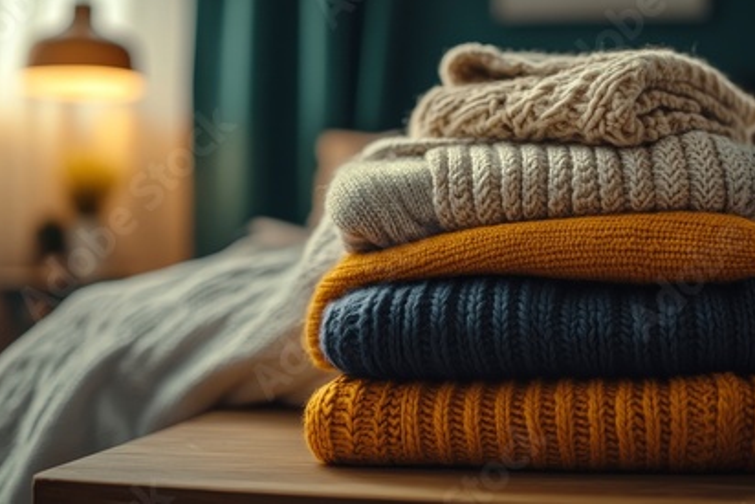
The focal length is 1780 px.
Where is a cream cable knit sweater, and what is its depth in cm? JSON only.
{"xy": [539, 184], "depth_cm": 133.7}
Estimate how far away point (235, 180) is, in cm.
399.7
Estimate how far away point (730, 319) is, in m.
1.29
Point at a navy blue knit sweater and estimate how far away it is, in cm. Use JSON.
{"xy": [559, 330], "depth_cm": 129.8}
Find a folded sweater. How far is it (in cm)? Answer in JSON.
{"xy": [574, 253], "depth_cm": 130.6}
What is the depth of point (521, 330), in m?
1.30
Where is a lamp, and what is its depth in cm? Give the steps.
Pixel: (81, 66)
Opposite edges: (30, 57), (142, 76)
Size in the image = √((142 − 30)² + (76 − 57)²) = 114 px
Physical size ≈ 22.9 cm
Distance from the camera = focal length × physical size ÷ size in the image = 1780 × 22.9 ÷ 114 = 357.6 cm
